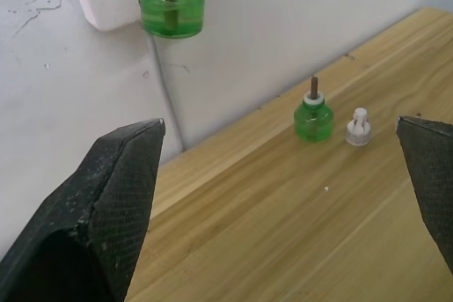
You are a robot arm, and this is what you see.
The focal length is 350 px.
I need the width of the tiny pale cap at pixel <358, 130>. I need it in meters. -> It measures about 0.026 meters.
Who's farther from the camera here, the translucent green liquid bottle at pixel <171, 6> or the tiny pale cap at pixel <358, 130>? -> I think the tiny pale cap.
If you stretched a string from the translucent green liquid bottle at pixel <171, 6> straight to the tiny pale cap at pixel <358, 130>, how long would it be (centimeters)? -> Around 24.0 centimeters, point to point.
